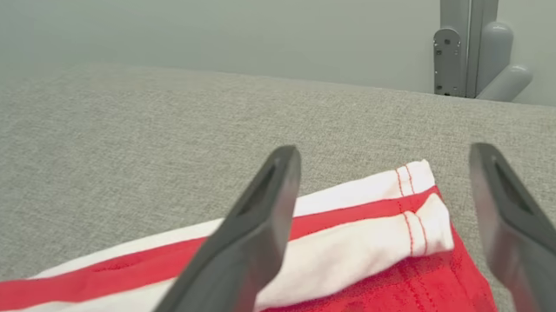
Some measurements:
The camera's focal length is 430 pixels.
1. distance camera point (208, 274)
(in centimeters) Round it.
Approximately 8 centimeters.
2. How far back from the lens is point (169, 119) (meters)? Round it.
Roughly 0.27 meters.
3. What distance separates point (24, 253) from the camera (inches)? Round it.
About 9 inches from the camera.
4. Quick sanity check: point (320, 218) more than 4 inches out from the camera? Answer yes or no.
Yes.
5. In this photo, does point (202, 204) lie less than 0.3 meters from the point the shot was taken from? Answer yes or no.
Yes.
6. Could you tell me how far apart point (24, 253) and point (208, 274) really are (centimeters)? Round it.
Roughly 18 centimeters in a straight line.
